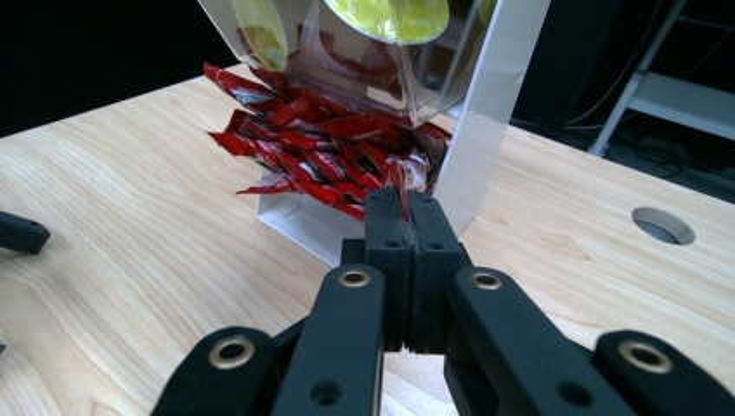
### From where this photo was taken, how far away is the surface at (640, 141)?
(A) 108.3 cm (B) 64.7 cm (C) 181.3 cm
(C) 181.3 cm

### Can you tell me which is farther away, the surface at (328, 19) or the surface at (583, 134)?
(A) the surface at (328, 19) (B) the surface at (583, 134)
(B) the surface at (583, 134)

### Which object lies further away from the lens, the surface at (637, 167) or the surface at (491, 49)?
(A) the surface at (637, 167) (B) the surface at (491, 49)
(A) the surface at (637, 167)

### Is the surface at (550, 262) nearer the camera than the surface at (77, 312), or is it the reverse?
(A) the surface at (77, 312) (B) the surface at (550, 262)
(A) the surface at (77, 312)

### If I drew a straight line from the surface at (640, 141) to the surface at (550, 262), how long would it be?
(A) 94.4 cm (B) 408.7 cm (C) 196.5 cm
(C) 196.5 cm

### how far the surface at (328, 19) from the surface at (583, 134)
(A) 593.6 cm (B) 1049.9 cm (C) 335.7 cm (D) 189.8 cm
(D) 189.8 cm

